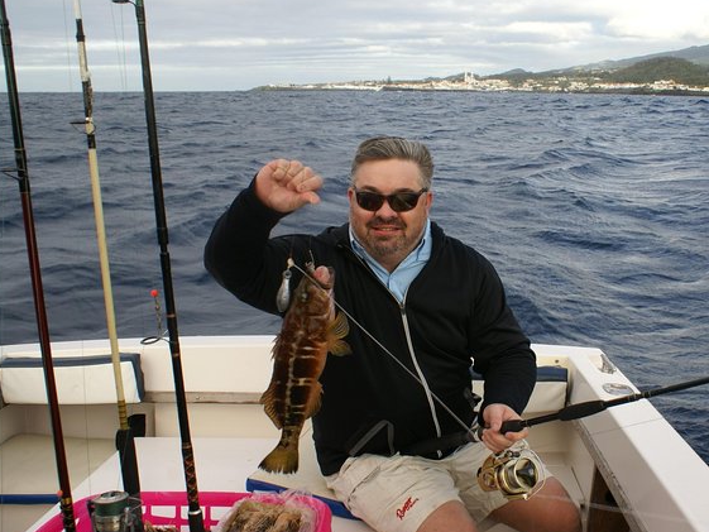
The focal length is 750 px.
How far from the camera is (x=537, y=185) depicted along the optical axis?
1487 cm

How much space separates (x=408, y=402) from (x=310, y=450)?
0.83 meters

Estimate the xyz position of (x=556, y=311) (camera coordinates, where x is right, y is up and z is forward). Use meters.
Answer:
(2.13, -0.48, 7.87)

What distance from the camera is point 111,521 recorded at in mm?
2177

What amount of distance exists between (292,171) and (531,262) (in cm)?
771

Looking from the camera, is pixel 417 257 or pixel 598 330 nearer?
pixel 417 257

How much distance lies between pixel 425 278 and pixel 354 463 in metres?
0.75

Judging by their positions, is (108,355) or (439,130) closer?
(108,355)

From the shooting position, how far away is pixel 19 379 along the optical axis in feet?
12.5

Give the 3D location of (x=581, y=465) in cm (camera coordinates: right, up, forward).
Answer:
(109, -96, 358)

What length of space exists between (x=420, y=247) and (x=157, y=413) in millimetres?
1955

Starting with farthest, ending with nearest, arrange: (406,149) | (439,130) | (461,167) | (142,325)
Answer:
(439,130) > (461,167) > (142,325) > (406,149)

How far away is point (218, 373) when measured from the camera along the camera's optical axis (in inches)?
155

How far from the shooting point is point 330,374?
2818 millimetres

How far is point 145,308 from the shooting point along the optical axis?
7.73 meters

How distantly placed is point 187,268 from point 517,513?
22.1 feet

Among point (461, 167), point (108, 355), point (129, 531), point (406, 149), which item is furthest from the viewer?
point (461, 167)

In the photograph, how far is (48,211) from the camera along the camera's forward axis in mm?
11981

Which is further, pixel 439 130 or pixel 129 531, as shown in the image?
pixel 439 130

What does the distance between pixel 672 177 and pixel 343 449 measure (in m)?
15.1

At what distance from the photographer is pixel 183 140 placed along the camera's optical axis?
21.8 m

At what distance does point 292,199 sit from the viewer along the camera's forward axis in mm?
2372

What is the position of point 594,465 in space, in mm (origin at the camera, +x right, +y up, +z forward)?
(1074, -893, 3344)
